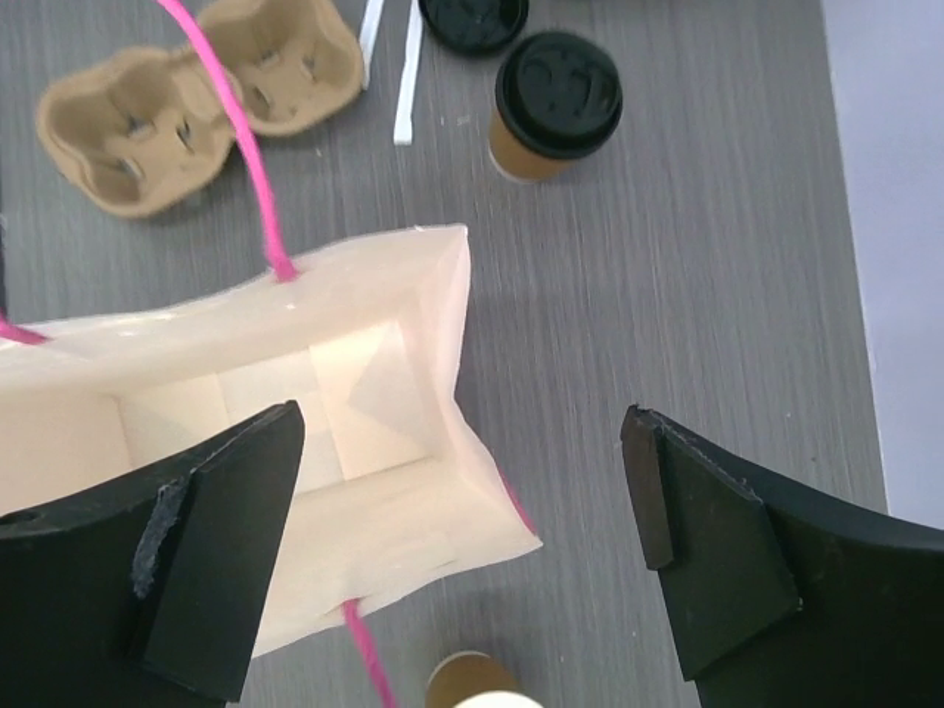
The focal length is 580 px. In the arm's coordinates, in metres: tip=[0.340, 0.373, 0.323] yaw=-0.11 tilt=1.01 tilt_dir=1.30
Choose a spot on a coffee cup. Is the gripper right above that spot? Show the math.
Coffee cup: pixel (469, 679)
Where the gripper would land: (374, 419)
Offset right in the image ≈ 0.062 m
Offset up in the image ≈ -0.172 m
Image right, in the arm's axes = (cos(yaw), sin(yaw)) = (cos(-0.11), sin(-0.11)) = (0.994, -0.110)
Image up, in the arm's axes = (-sin(yaw), cos(yaw)) = (0.110, 0.994)
Move = offset right × image right + offset up × image up = 0.062 × (0.994, -0.110) + (-0.172) × (0.110, 0.994) = (0.043, -0.178) m
Target = tip + move = (0.340, 0.373) + (0.043, -0.178) = (0.383, 0.195) m
Length of the move = √(0.043² + (-0.178)²) = 0.183 m
Lined up (within 0.02 m)? 0.183 ≥ 0.02, so no
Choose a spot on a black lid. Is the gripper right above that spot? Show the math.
Black lid: pixel (558, 92)
Where the gripper would land: (374, 419)
Offset right in the image ≈ 0.104 m
Offset up in the image ≈ 0.214 m
Image right, in the arm's axes = (cos(yaw), sin(yaw)) = (cos(-0.11), sin(-0.11)) = (0.994, -0.110)
Image up, in the arm's axes = (-sin(yaw), cos(yaw)) = (0.110, 0.994)
Move = offset right × image right + offset up × image up = 0.104 × (0.994, -0.110) + 0.214 × (0.110, 0.994) = (0.127, 0.201) m
Target = tip + move = (0.340, 0.373) + (0.127, 0.201) = (0.467, 0.574) m
Length of the move = √(0.127² + 0.201²) = 0.238 m
Lined up (within 0.02 m)? 0.238 ≥ 0.02, so no
